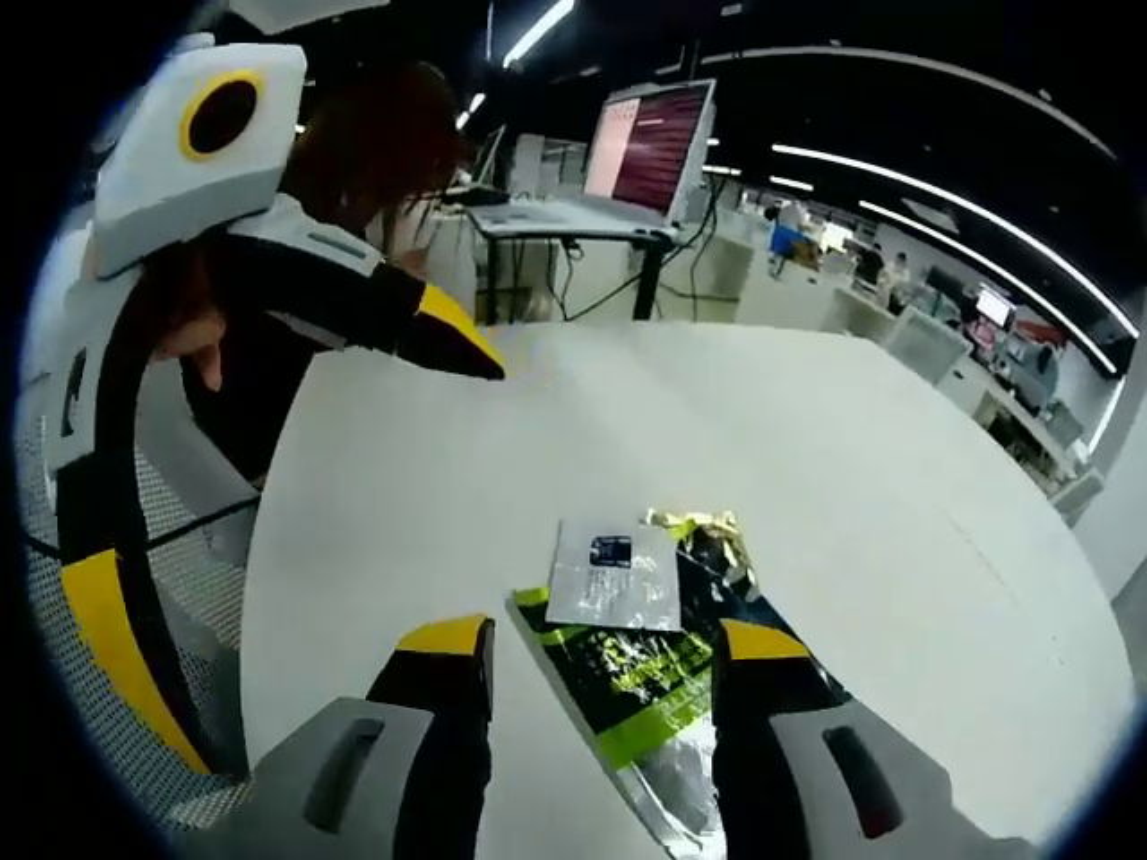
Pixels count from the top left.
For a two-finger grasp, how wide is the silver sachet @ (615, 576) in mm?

67 mm

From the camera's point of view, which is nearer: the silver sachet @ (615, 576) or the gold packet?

the silver sachet

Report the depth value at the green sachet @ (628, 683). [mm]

143 mm

